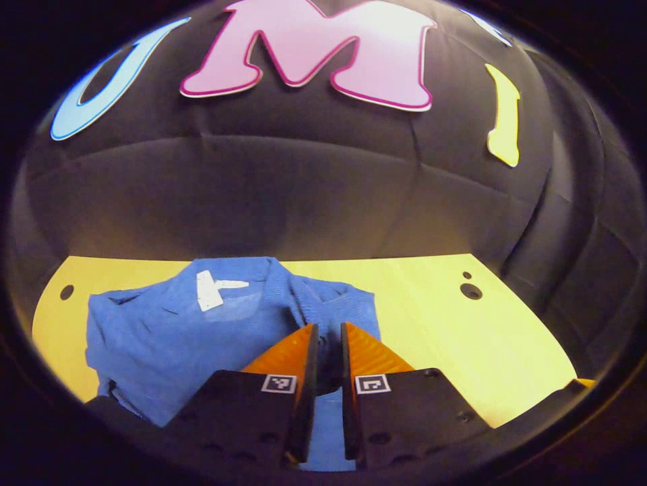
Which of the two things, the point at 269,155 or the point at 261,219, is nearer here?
the point at 269,155

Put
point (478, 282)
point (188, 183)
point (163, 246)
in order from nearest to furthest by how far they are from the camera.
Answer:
point (188, 183)
point (163, 246)
point (478, 282)

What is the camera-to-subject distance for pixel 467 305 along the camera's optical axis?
1.039 feet

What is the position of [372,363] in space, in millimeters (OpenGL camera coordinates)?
(24, -69, -92)

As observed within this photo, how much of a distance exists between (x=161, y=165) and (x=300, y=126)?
0.681ft

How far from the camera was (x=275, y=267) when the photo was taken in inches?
13.27

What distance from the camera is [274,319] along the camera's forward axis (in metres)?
0.259

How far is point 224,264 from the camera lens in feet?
1.107

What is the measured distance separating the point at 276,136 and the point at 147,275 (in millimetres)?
355

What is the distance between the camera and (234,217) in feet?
0.995

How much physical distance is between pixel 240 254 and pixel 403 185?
296 mm

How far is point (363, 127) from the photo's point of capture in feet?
0.807

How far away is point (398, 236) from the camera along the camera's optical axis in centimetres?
37.5

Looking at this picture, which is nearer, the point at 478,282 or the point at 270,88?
the point at 270,88

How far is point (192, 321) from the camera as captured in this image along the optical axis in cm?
23.1

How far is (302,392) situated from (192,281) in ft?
1.010

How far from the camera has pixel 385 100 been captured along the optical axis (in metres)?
0.217

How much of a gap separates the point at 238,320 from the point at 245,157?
0.243 m

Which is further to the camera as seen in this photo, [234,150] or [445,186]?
[445,186]

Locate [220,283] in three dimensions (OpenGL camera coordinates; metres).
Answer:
(-0.163, -0.072, -0.307)

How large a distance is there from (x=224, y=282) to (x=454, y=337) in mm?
373

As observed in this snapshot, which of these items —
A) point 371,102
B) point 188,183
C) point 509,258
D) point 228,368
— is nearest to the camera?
point 228,368

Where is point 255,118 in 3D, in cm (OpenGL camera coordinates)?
(-8.5, 17.6, -21.8)
